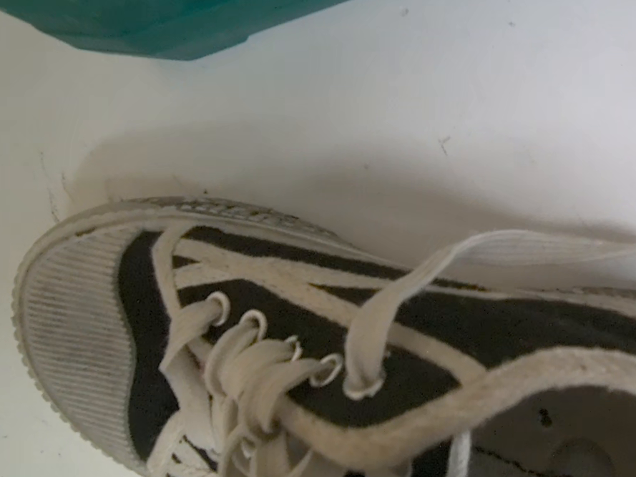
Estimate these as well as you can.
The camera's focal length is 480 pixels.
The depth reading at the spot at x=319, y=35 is 17 centimeters.
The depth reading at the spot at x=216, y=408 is 14 centimeters.
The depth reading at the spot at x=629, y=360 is 8 centimeters.
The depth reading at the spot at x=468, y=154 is 15 centimeters.
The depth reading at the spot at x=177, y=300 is 15 centimeters.
